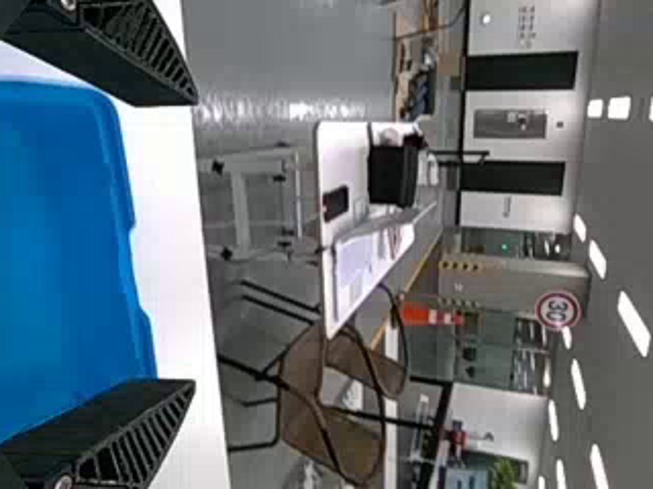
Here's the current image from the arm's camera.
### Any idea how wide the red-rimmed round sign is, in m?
0.46 metres

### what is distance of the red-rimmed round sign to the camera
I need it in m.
4.77 metres

